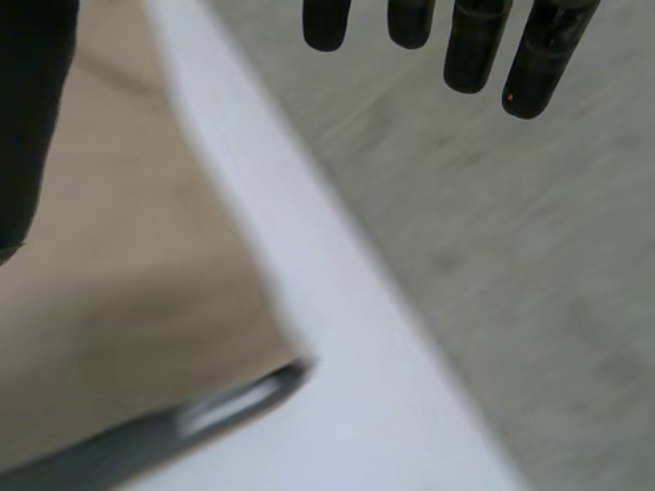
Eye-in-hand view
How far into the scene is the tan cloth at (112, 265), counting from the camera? It's 0.339 m away.
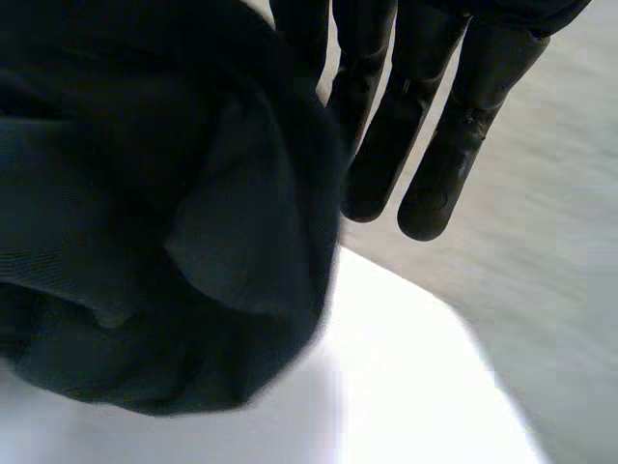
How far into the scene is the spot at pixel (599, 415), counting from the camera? It's 0.496 m away.
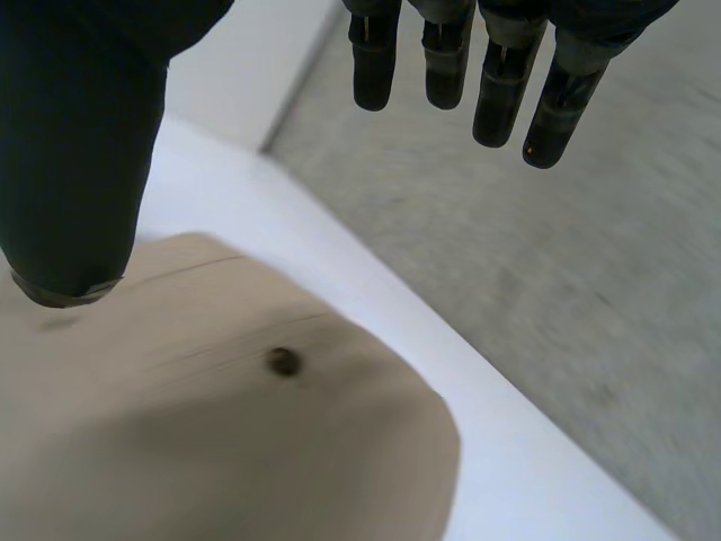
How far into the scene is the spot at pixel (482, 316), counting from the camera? It's 0.666 m away.
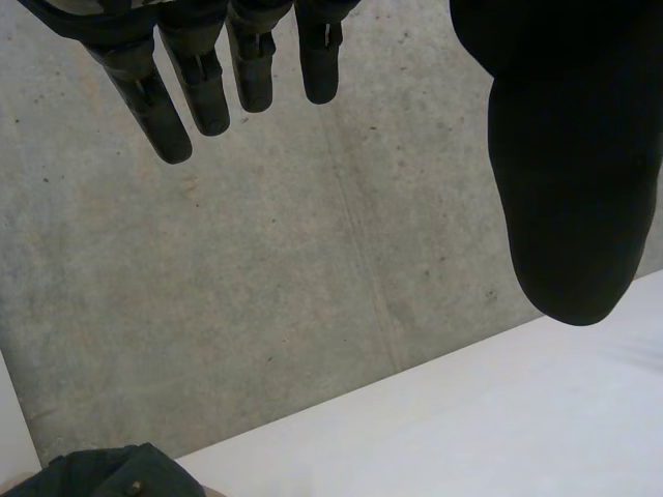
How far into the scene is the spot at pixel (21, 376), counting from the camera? It's 0.596 m away.
